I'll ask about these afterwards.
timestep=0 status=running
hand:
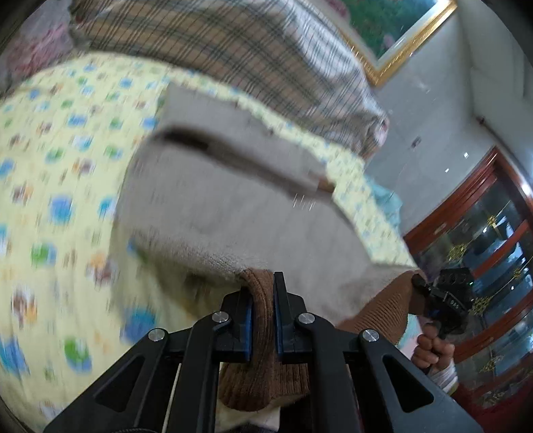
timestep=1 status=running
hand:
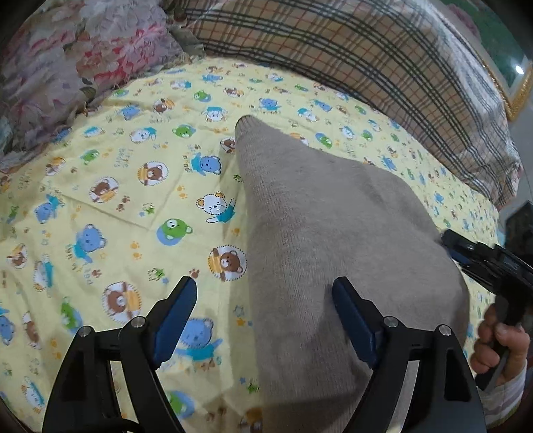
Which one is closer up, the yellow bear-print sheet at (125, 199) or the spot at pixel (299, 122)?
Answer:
the yellow bear-print sheet at (125, 199)
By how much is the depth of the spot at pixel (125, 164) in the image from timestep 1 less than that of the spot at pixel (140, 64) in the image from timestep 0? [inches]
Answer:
5.2in
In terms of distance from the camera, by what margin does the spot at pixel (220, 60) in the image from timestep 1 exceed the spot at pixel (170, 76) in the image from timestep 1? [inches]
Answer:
2.6in
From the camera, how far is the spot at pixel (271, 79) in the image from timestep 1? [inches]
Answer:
13.8in
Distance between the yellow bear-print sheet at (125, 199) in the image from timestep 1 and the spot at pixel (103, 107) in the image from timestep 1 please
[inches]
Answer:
7.9in
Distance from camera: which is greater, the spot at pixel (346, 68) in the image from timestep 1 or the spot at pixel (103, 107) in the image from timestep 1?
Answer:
the spot at pixel (346, 68) in the image from timestep 1
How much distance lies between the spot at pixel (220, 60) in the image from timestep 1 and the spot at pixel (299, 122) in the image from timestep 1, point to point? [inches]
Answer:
9.6in
